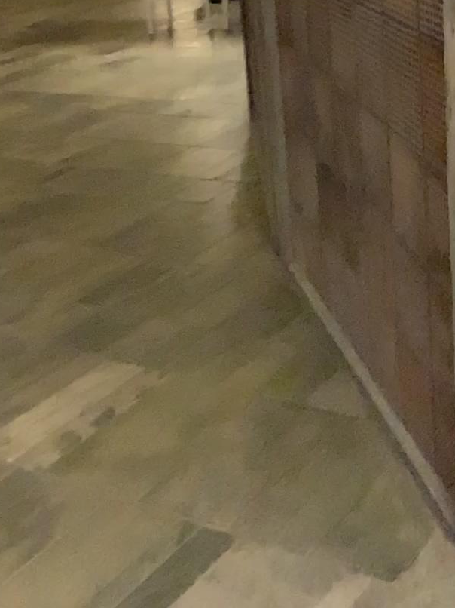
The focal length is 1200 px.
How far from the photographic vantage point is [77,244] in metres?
4.57

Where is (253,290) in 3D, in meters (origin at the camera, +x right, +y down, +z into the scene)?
(0.08, -0.05, 4.04)

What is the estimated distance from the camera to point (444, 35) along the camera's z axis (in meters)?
2.14

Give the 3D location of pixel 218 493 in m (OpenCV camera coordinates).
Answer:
(-0.02, 0.44, 2.89)

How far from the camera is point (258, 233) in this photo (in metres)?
4.46

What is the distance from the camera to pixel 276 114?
12.3 ft

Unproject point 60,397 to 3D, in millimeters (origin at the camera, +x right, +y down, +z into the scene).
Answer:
(-473, 265, 3417)

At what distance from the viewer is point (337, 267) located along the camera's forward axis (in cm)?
343

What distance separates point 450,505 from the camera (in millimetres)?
2582

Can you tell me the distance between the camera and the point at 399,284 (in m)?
2.81

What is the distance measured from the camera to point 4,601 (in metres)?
2.57

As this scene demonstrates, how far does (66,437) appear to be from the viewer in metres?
3.20
